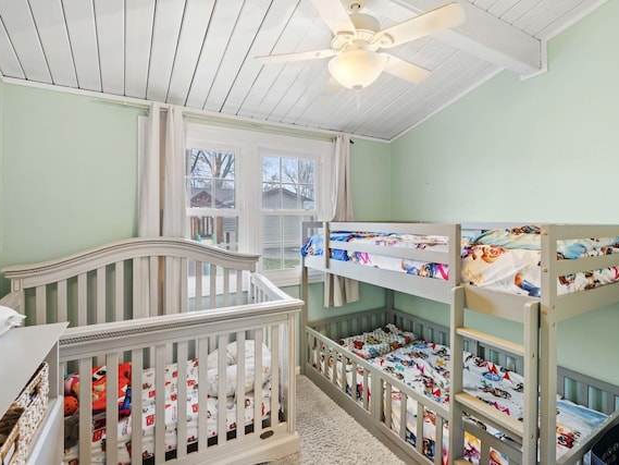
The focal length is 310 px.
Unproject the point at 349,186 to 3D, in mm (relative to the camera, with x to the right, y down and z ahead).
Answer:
(420, -472, 3195)

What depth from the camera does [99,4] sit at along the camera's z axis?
1630mm

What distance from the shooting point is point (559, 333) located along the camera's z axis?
7.08 ft

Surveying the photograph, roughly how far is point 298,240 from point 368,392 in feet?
4.92

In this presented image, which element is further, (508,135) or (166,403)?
(508,135)

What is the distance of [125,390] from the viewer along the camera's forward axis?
185cm

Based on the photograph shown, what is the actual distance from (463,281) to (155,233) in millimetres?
2104

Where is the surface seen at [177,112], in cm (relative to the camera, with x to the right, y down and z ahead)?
(-99, -90, 239)

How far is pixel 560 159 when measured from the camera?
2100mm

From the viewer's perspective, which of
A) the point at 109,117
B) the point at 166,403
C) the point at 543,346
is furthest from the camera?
the point at 109,117

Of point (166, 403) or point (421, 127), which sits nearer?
point (166, 403)

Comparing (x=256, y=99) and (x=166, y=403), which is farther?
(x=256, y=99)

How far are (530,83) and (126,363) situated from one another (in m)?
3.63

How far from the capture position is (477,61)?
236cm

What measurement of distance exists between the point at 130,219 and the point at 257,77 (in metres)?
1.41

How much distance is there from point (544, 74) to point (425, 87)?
826mm

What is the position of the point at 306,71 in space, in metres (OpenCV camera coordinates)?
(-0.02, -1.17, 2.27)

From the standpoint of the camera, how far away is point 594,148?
1929mm

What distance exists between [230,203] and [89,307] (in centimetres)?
127

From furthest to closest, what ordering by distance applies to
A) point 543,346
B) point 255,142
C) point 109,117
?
1. point 255,142
2. point 109,117
3. point 543,346

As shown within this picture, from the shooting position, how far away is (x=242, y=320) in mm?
1691

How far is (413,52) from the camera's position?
2.17m

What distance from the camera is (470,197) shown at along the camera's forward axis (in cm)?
271
